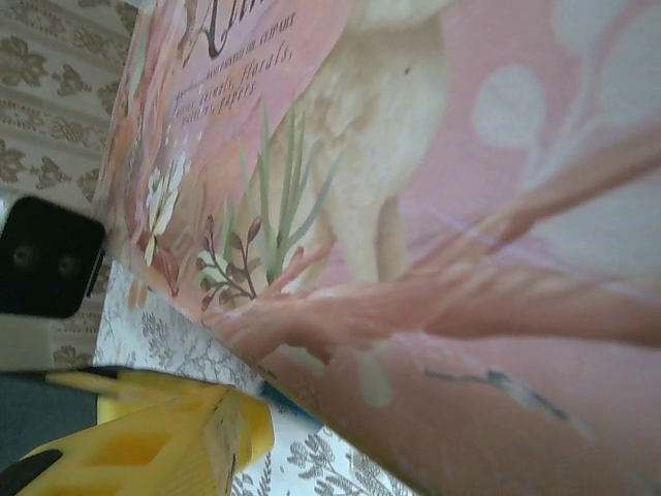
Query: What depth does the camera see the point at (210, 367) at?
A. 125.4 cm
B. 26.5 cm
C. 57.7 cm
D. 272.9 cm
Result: B
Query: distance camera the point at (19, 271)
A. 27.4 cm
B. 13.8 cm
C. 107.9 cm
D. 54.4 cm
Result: B
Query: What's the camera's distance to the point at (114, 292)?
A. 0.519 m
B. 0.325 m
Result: A
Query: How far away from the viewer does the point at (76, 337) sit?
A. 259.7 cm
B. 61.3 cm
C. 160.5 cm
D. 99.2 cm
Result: B
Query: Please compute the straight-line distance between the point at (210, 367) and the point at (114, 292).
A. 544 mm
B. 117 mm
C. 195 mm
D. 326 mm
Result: D
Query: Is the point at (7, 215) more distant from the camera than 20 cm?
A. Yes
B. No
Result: B
